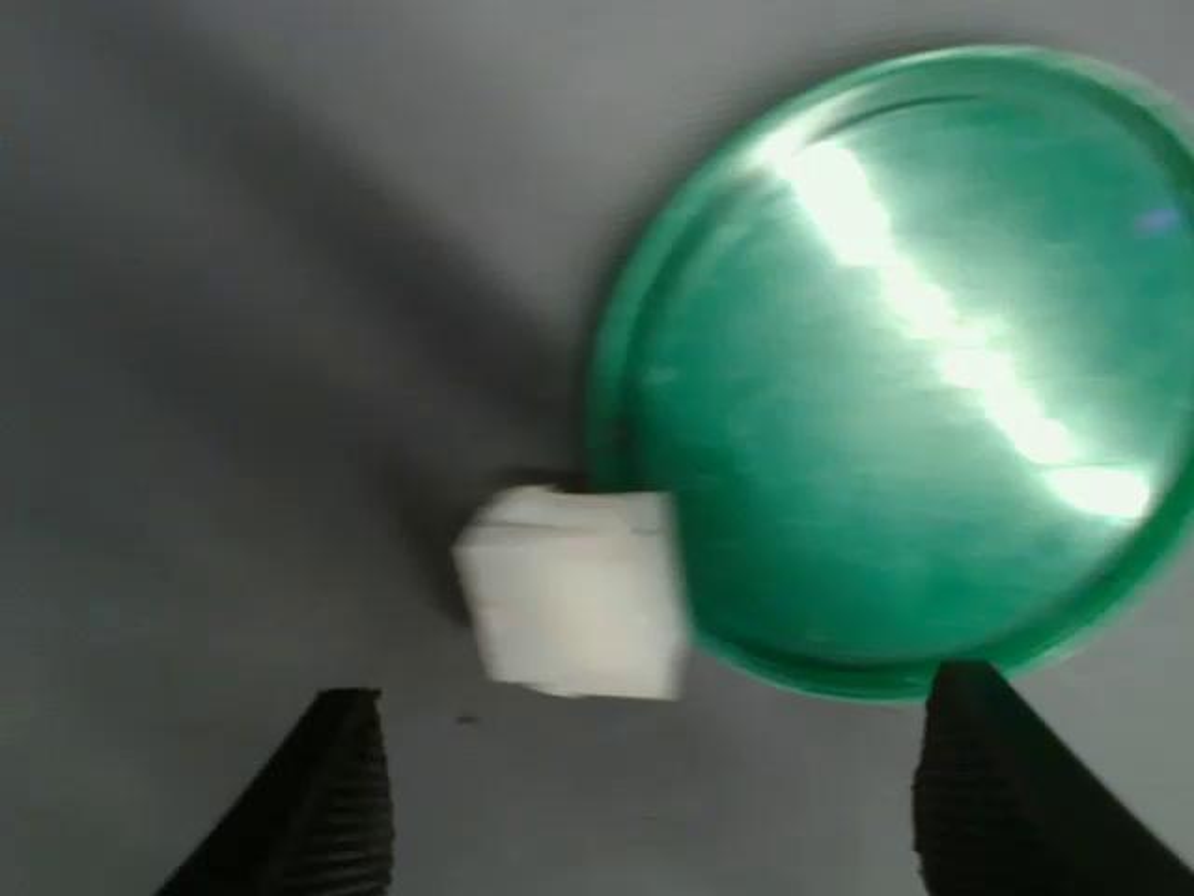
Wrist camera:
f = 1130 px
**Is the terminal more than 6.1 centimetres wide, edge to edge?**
No.

